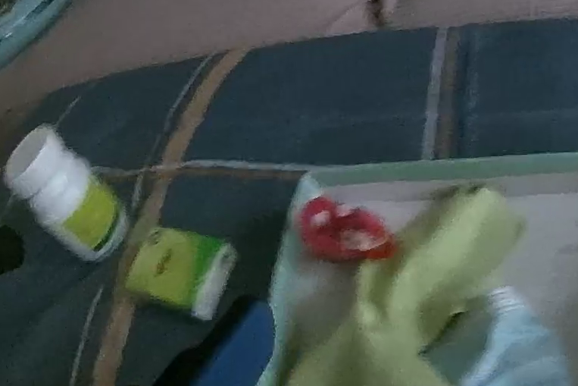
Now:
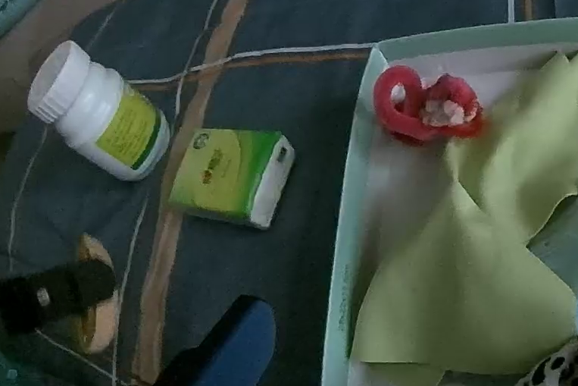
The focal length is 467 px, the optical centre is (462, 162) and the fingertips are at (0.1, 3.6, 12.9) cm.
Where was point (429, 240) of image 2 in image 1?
[338, 344]
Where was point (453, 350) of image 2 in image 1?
out of view
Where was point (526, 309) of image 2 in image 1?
out of view
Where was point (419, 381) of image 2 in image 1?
out of view
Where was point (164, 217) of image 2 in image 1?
[119, 299]
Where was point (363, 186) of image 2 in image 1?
[290, 293]
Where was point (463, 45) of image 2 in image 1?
[380, 178]
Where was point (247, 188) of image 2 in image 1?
[193, 284]
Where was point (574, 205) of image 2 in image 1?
[459, 321]
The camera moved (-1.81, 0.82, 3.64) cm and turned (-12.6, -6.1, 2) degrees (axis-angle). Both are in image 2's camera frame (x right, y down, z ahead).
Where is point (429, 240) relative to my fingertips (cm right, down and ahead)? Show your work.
In image 1: (338, 344)
Lens distortion: too large to triangulate
Depth by eye ≈ 15.5 cm
Right of the camera = (x − centre x) × depth / focal length = (429 − 462) × 15.5 / 467 = -1.1 cm
Down from the camera = (y − centre y) × depth / focal length = (240 − 162) × 15.5 / 467 = 2.6 cm
Offset = (right, down, depth) − fingertips = (-1.1, 2.6, 15.5) − (0.1, 3.6, 12.9) = (-1.2, -1.0, 2.6) cm
Would the fingertips close on that exact spot? no
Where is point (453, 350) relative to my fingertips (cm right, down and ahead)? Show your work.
In image 1: out of view, so can't triangulate
Depth by eye ≈ 14.5 cm
Right of the camera ≈ -0.3 cm
Down from the camera ≈ 6.2 cm
Offset = (right, down, depth) − fingertips = (-0.3, 6.2, 14.5) − (0.1, 3.6, 12.9) = (-0.4, 2.6, 1.6) cm
Would the fingertips close on that exact spot? no
